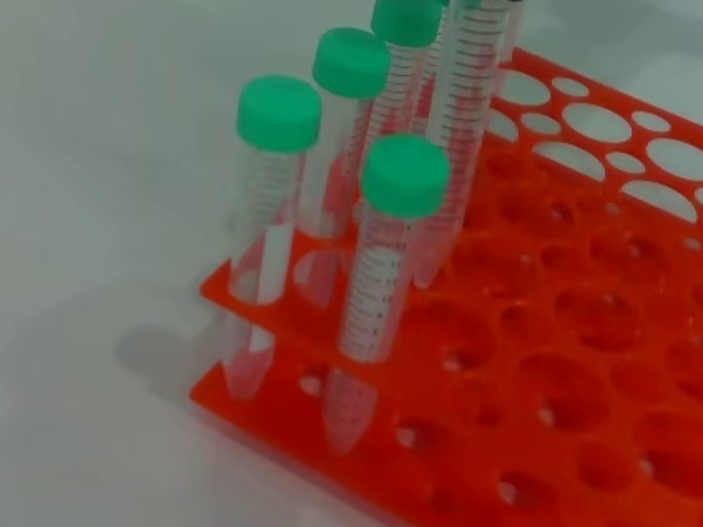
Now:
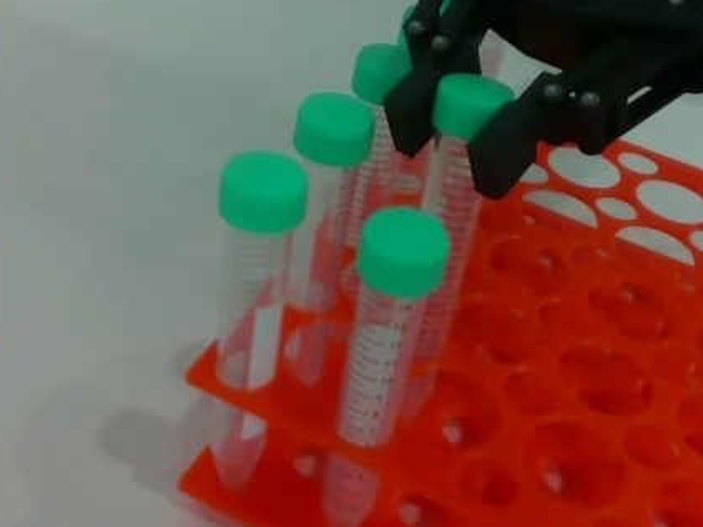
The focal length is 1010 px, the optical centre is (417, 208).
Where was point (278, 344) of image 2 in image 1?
[288, 264]
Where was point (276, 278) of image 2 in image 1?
[288, 199]
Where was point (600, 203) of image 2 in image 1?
[610, 157]
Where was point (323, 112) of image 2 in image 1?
[341, 45]
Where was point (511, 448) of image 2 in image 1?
[503, 373]
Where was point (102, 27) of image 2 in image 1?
out of view
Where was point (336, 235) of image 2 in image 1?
[349, 168]
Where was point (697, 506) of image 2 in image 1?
[679, 441]
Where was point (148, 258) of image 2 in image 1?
[170, 187]
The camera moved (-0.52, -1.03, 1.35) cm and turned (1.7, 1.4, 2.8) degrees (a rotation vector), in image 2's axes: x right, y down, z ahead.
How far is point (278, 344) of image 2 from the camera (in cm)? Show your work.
Match in image 1: (288, 264)
Lens distortion: small
Without the rotation = (288, 264) rotated by (-1.7, -1.4, -2.8) degrees = (266, 301)
Parallax in y = 301 - 344 = -43 px
Pixels from centre = 301 - 208 = 93 px
Depth = (focal length * move down - pixels from centre * move ahead) / parallax = (1010 * (-1.03) - 93 * 1.35) / (-43) = (-1040.3 - 125.55) / (-43) = -1165.85 / (-43) = 27.1 cm
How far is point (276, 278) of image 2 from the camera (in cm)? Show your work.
Match in image 1: (288, 199)
Lens distortion: small
Without the rotation = (288, 199) rotated by (-1.7, -1.4, -2.8) degrees = (263, 236)
Parallax in y = 236 - 278 = -42 px
Pixels from centre = 236 - 208 = 28 px
Depth = (focal length * move down - pixels from centre * move ahead) / parallax = (1010 * (-1.03) - 28 * 1.35) / (-42) = (-1040.3 - 37.8) / (-42) = -1078.1 / (-42) = 25.7 cm
